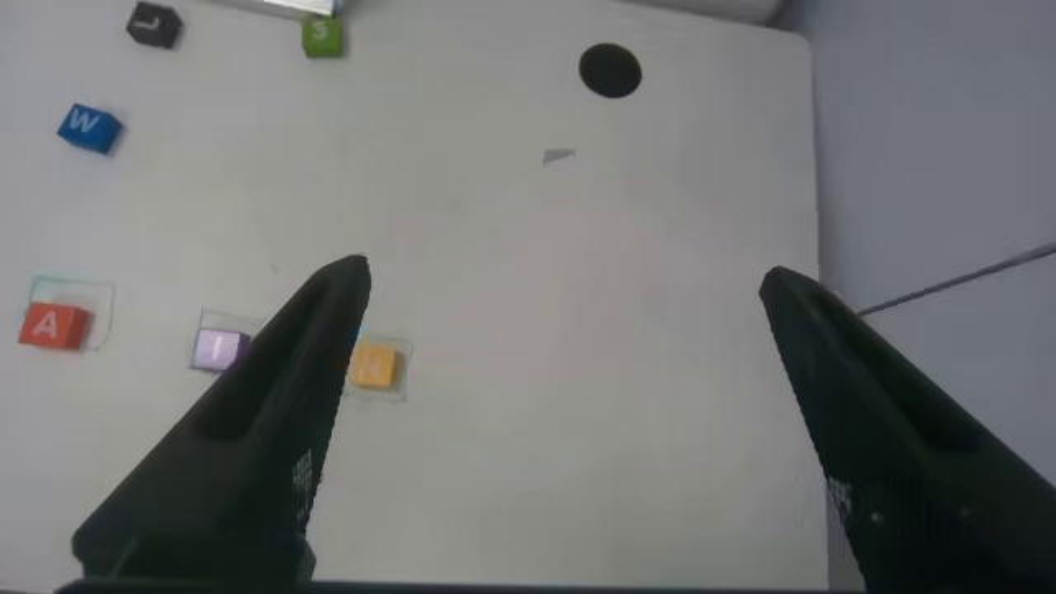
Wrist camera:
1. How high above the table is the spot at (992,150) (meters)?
0.15 metres.
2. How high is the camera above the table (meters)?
0.42 metres.
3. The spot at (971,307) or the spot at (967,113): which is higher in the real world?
The spot at (967,113).
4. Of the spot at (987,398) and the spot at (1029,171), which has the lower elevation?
The spot at (987,398).
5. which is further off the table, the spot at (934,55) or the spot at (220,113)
The spot at (934,55).
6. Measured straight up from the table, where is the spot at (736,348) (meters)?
0.00 metres.
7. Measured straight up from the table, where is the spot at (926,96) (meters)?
0.11 metres.
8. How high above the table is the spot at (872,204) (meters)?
0.05 metres.
